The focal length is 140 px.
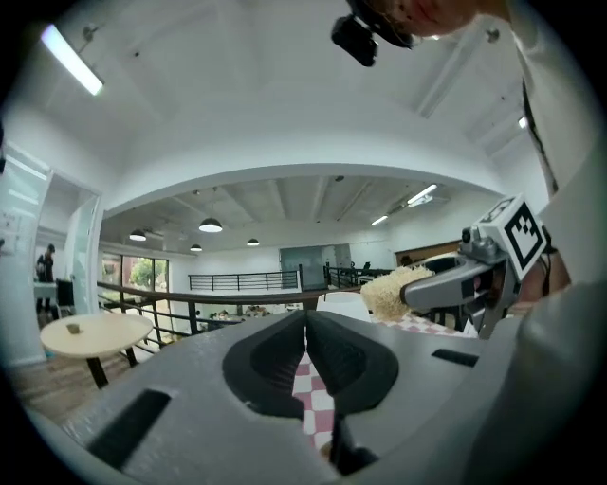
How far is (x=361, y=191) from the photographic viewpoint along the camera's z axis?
4613 mm

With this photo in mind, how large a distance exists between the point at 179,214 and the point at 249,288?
182.22 inches

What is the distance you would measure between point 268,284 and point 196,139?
647.5 cm

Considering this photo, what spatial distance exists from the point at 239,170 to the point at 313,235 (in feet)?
18.633

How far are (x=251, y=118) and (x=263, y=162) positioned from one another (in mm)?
731

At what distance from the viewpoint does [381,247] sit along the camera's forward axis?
6907 millimetres

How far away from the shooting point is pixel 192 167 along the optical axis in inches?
50.11

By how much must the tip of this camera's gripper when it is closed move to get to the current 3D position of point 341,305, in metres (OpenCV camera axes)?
(0.099, 0.131, 0.266)

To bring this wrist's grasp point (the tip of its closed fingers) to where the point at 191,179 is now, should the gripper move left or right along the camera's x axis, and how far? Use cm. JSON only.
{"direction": "left", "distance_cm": 122.6}

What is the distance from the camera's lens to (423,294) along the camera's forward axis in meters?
0.115

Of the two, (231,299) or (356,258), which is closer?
(231,299)

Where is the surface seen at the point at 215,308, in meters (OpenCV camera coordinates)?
(-4.701, 3.644, 6.527)

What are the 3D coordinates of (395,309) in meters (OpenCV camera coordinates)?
(0.104, 0.079, 0.138)

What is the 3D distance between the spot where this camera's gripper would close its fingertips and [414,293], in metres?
0.107

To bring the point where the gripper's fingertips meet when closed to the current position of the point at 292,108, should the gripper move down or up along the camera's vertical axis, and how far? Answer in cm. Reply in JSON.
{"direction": "up", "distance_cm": 166.8}

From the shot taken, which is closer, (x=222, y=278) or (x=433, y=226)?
(x=433, y=226)

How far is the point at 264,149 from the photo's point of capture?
4.274 ft

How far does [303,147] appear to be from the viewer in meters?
1.317

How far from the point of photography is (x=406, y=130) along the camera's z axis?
56.78 inches

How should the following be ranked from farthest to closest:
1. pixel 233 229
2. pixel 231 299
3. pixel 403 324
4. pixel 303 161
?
pixel 233 229 → pixel 303 161 → pixel 231 299 → pixel 403 324

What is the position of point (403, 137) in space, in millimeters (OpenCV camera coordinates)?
(1310, -1354, 1420)

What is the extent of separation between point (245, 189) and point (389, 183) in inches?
186.18

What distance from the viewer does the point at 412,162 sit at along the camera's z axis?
138.2 cm

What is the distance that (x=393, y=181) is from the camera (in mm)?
4086

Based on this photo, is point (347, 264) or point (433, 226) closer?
point (433, 226)

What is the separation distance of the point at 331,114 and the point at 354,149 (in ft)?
1.942

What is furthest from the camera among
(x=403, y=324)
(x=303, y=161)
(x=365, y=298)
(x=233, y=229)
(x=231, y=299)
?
(x=233, y=229)
